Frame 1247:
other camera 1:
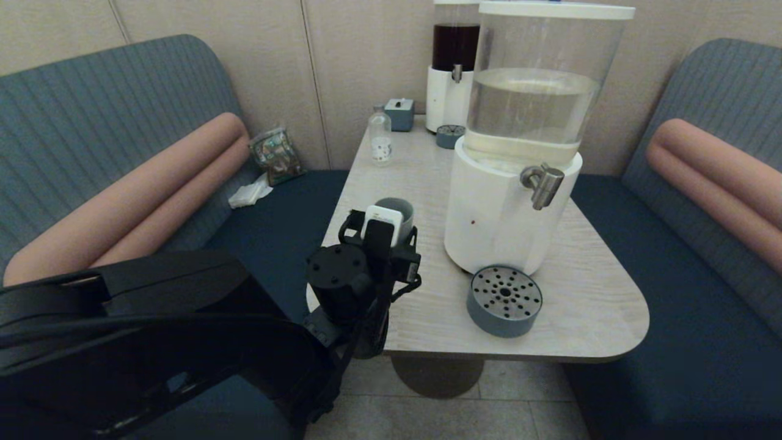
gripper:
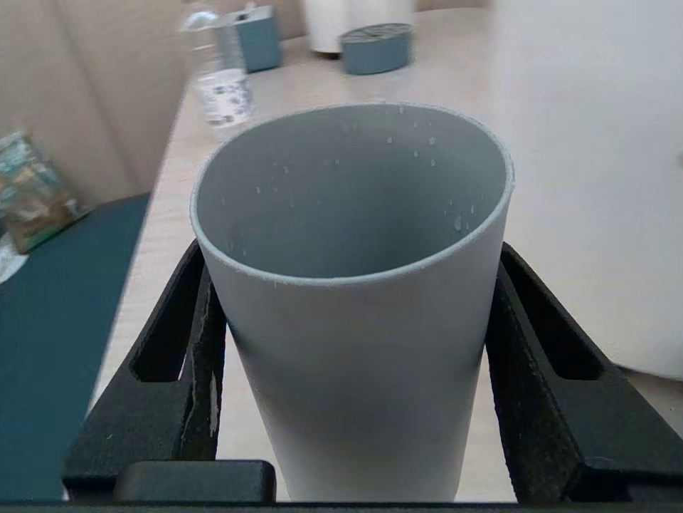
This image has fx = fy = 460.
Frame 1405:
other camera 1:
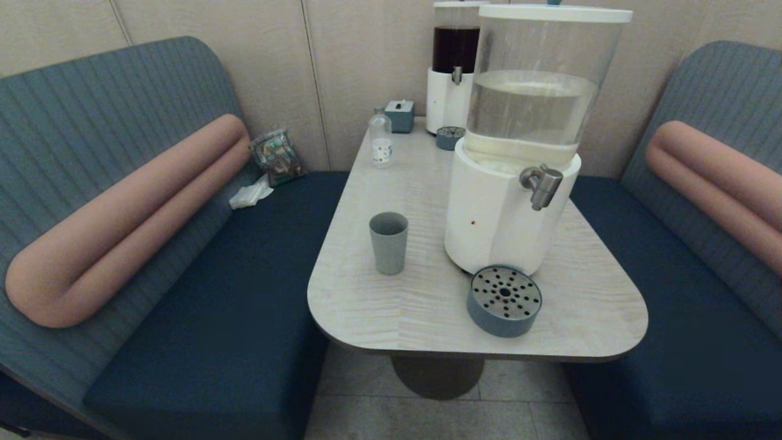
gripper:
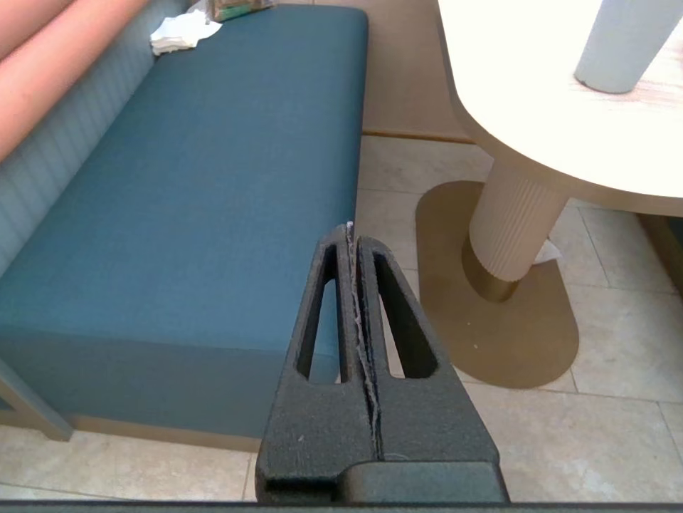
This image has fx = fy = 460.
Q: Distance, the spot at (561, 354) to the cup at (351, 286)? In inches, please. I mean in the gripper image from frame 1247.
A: 1.9 in
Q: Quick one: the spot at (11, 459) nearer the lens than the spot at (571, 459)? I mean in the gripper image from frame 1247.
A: No
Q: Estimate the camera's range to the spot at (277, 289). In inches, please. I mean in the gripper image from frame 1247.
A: 3.0 in
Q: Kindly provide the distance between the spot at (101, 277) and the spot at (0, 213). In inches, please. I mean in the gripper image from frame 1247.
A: 14.2 in
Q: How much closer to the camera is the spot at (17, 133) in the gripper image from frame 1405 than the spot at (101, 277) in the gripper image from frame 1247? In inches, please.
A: 14.0 in
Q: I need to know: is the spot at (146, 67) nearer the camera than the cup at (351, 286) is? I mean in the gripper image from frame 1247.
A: No
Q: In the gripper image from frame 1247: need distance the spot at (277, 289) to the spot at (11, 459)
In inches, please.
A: 28.1 in
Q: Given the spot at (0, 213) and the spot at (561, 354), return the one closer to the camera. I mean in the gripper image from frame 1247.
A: The spot at (561, 354)
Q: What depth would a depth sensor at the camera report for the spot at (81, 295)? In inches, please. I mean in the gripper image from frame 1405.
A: 23.2 in
